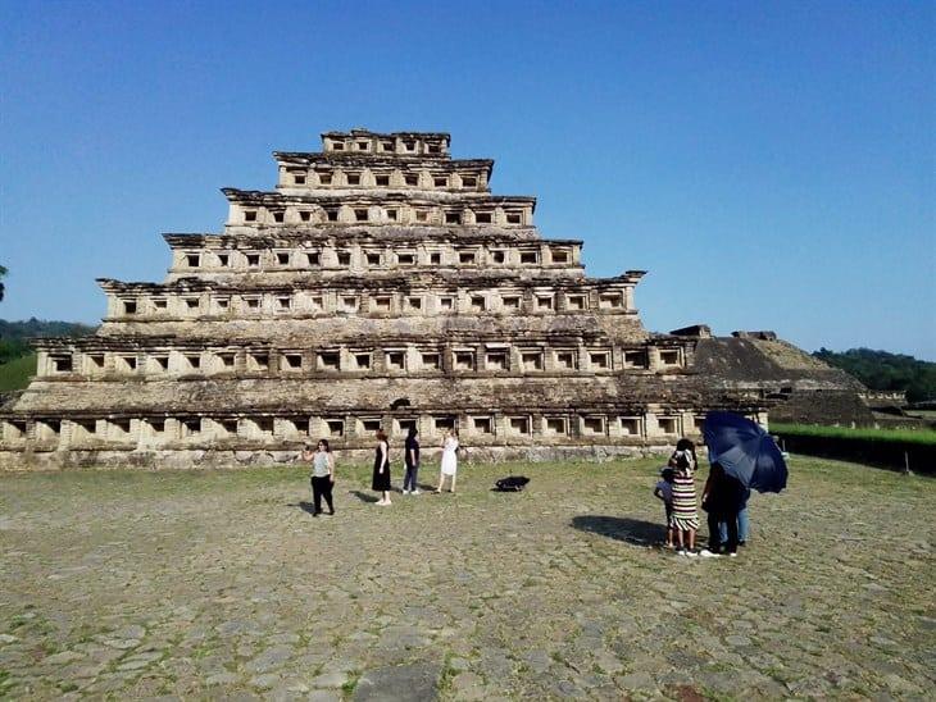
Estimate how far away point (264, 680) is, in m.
5.05
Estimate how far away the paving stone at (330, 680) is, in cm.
503.9
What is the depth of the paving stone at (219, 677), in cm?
509.0
